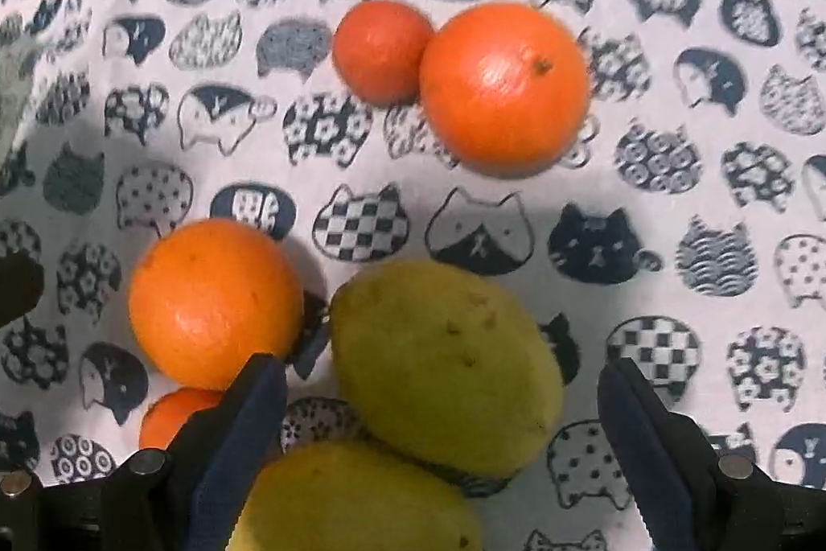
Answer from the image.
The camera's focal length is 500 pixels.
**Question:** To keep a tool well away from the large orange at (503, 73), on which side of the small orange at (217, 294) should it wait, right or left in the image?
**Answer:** left

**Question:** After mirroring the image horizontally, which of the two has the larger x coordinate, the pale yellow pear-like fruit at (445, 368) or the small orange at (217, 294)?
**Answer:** the small orange

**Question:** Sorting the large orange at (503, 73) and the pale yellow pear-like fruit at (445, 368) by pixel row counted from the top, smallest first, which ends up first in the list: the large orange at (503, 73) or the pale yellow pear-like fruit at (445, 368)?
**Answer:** the large orange

